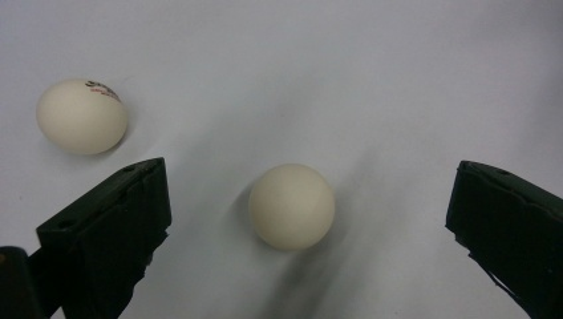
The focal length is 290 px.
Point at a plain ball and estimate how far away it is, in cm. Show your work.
Location: (290, 205)
Edges: (248, 207), (335, 207)
Size in the image = 335 - 248 = 87 px
Real size ≈ 3.8 cm
Distance = focal length * real size / size in the image = 290 * 3.8 / 87 = 12.7 cm
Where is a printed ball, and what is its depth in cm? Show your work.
Location: (81, 116)
Edges: (82, 79), (82, 154)
Size in the image = 154 - 79 = 75 px
Real size ≈ 3.8 cm
Distance = focal length * real size / size in the image = 290 * 3.8 / 75 = 14.7 cm
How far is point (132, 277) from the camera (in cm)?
7.1
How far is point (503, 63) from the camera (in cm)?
19.3
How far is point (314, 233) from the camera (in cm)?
12.1
